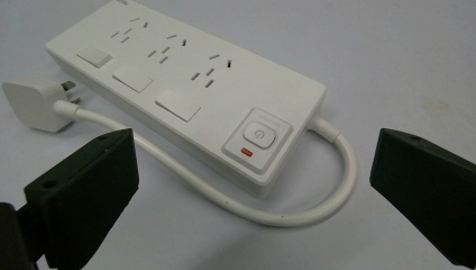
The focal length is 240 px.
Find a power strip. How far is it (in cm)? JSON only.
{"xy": [185, 84], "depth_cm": 17.0}
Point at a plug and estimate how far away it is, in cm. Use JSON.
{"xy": [34, 104], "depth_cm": 16.5}
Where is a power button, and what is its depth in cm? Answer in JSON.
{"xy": [258, 135], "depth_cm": 14.4}
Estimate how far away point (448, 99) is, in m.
0.184
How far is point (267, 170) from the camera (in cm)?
13.6
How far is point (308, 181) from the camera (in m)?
0.156
